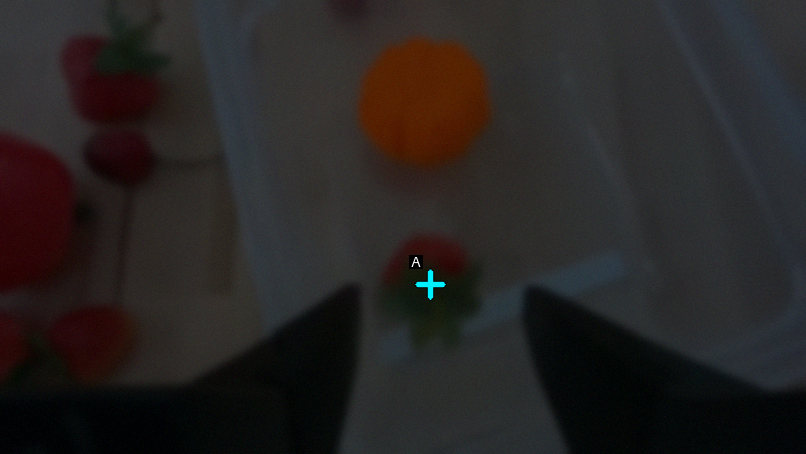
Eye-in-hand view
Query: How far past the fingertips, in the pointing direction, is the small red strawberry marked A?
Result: 2.3cm
